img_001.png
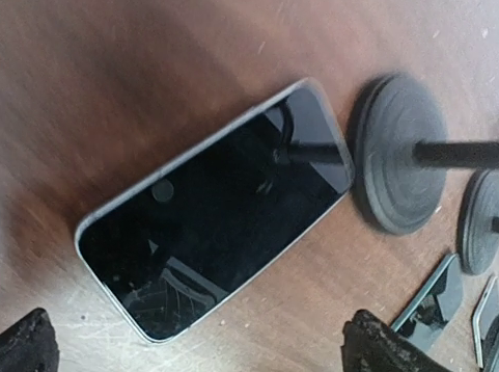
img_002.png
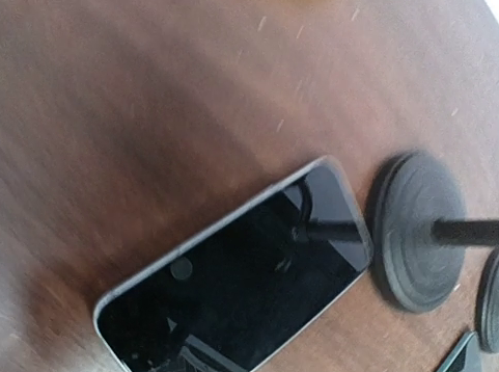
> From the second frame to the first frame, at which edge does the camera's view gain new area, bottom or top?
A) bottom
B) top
A
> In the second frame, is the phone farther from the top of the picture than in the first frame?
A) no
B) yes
B
